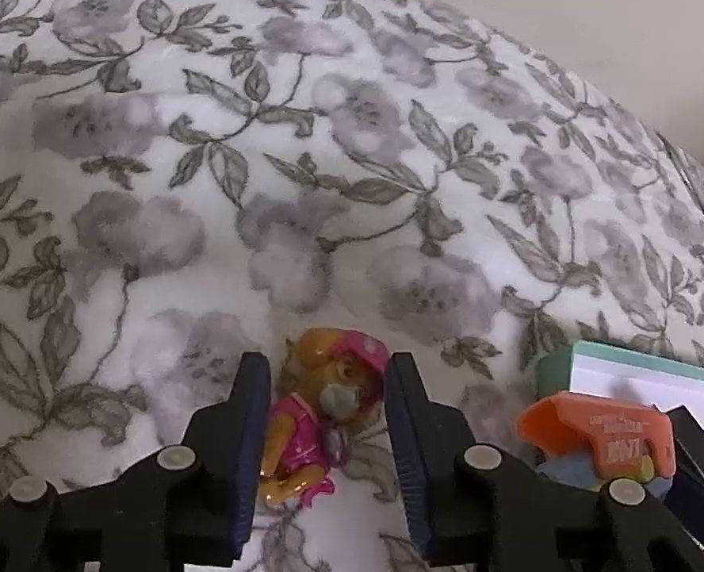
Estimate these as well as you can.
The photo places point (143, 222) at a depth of twenty-two centimetres.
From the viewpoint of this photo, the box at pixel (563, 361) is twenty-three centimetres away.
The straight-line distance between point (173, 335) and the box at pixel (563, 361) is nineteen centimetres.
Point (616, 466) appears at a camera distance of thirteen centimetres.
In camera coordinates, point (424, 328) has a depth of twenty-four centimetres.
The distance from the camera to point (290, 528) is nineteen centimetres.
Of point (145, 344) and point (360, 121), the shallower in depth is point (145, 344).
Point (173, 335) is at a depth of twenty centimetres.
